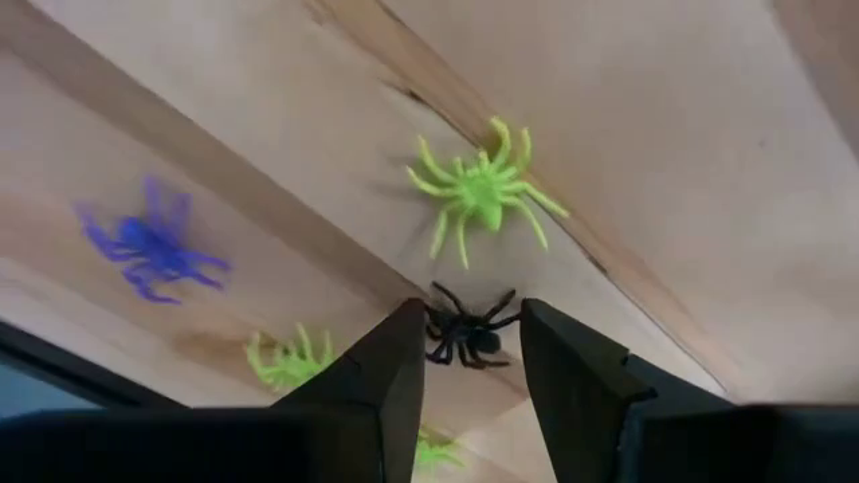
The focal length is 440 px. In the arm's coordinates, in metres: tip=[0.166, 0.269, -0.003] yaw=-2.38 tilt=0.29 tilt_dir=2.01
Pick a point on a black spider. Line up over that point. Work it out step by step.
Black spider: at (466, 329)
Where the gripper would land: (481, 304)
Gap right in the picture ≈ -0.003 m
Gap up in the picture ≈ -0.008 m
Picture right, in the arm's axes = (cos(yaw), sin(yaw)) = (cos(-2.38), sin(-2.38)) = (-0.724, -0.690)
Picture up, in the arm's axes = (-sin(yaw), cos(yaw)) = (0.690, -0.724)
Move = gap right × picture right + gap up × picture up = -0.003 × (-0.724, -0.690) + (-0.008) × (0.690, -0.724) = (-0.003, 0.008) m
Goal = tip + move = (0.166, 0.269) + (-0.003, 0.008) = (0.163, 0.277) m
Length of the move = √((-0.003)² + 0.008²) = 0.009 m
Lined up to begin with (within 0.02 m)? 0.009 < 0.02, so yes
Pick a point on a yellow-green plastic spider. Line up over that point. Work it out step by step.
Yellow-green plastic spider: at (481, 188)
Where the gripper would land: (481, 304)
Gap right in the picture ≈ -0.002 m
Gap up in the picture ≈ 0.035 m
Picture right, in the arm's axes = (cos(yaw), sin(yaw)) = (cos(-2.38), sin(-2.38)) = (-0.724, -0.690)
Picture up, in the arm's axes = (-sin(yaw), cos(yaw)) = (0.690, -0.724)
Move = gap right × picture right + gap up × picture up = -0.002 × (-0.724, -0.690) + 0.035 × (0.690, -0.724) = (0.026, -0.024) m
Goal = tip + move = (0.166, 0.269) + (0.026, -0.024) = (0.192, 0.245) m
Length of the move = √(0.026² + (-0.024)²) = 0.035 m
Lined up to begin with (within 0.02 m)? 0.035 ≥ 0.02, so no
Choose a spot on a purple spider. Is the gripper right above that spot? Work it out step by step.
Purple spider: at (150, 235)
Where the gripper would land: (481, 304)
Gap right in the picture ≈ -0.080 m
Gap up in the picture ≈ 0.019 m
Picture right, in the arm's axes = (cos(yaw), sin(yaw)) = (cos(-2.38), sin(-2.38)) = (-0.724, -0.690)
Picture up, in the arm's axes = (-sin(yaw), cos(yaw)) = (0.690, -0.724)
Move = gap right × picture right + gap up × picture up = -0.080 × (-0.724, -0.690) + 0.019 × (0.690, -0.724) = (0.071, 0.041) m
Goal = tip + move = (0.166, 0.269) + (0.071, 0.041) = (0.237, 0.310) m
Length of the move = √(0.071² + 0.041²) = 0.082 m
Lined up (within 0.02 m)? 0.082 ≥ 0.02, so no
